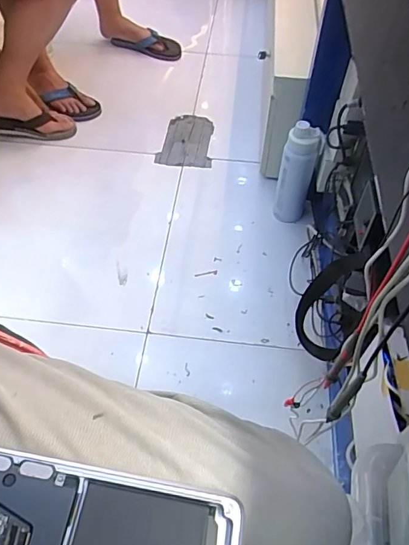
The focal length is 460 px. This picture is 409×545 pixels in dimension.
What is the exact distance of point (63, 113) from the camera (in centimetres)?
149.1

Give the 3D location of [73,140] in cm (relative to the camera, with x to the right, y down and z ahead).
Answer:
(-43.1, -43.6, 151.5)

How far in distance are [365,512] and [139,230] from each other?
3.168 feet

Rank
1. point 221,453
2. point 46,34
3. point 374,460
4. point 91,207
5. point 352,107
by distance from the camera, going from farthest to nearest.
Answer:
point 91,207
point 46,34
point 352,107
point 374,460
point 221,453

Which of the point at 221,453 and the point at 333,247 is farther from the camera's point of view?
the point at 333,247

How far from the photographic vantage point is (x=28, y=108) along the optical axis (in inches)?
55.47

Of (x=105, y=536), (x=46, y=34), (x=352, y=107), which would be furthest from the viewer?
(x=46, y=34)

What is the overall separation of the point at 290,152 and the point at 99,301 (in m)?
0.673

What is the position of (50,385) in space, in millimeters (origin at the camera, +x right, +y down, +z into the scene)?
(-100, 73, 296)

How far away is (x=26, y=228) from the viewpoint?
1.317 meters

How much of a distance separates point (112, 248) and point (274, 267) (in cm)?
47.7

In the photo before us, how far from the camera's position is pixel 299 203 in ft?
4.101

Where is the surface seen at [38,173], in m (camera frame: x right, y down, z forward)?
(-0.482, -0.287, 1.332)

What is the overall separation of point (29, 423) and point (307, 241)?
950 mm

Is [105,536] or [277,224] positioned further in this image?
[277,224]

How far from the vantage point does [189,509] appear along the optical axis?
0.824 feet

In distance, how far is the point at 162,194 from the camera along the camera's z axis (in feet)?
4.398

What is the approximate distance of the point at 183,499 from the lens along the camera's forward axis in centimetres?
25.4

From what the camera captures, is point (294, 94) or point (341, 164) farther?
point (294, 94)

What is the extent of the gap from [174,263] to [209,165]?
1.364 feet

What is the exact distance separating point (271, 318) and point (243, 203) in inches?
17.38

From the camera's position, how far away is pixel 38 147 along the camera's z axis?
54.93 inches

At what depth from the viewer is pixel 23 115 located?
1.404 metres
